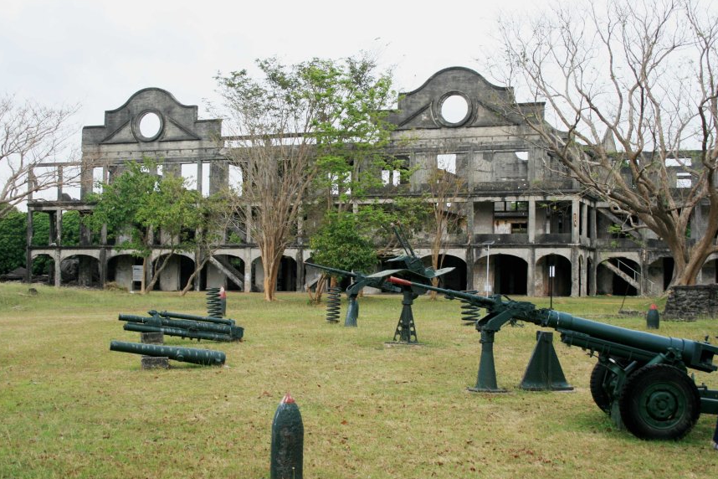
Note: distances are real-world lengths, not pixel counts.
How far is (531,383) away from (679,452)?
3378mm

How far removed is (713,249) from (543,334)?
64.3ft

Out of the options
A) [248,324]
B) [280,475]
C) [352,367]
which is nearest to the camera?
[280,475]

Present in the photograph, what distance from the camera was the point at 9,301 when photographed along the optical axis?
28657 millimetres

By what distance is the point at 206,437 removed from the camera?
7.79m

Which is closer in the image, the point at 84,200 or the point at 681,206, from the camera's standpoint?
the point at 681,206

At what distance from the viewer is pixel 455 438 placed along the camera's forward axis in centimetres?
792

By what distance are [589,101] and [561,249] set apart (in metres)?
17.1

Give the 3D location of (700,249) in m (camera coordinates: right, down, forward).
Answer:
(11.79, 0.36, 26.50)

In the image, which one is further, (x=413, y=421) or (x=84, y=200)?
(x=84, y=200)

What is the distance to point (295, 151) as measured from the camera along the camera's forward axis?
32749 millimetres

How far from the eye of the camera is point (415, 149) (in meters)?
42.8

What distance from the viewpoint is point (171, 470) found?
6.64m

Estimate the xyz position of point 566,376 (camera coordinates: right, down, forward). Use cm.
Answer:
(329, 217, 1218)

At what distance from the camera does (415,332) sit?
645 inches

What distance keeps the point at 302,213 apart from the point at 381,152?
467 centimetres

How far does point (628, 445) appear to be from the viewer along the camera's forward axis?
7644 millimetres

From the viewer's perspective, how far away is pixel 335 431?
8.13m

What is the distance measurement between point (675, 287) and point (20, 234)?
46106 millimetres

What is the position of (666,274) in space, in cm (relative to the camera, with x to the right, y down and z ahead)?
(1886, 213, 4714)

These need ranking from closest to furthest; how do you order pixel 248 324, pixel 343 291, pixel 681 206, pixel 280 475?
pixel 280 475 < pixel 248 324 < pixel 681 206 < pixel 343 291

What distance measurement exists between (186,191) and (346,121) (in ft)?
32.2

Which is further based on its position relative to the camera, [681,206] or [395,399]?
[681,206]
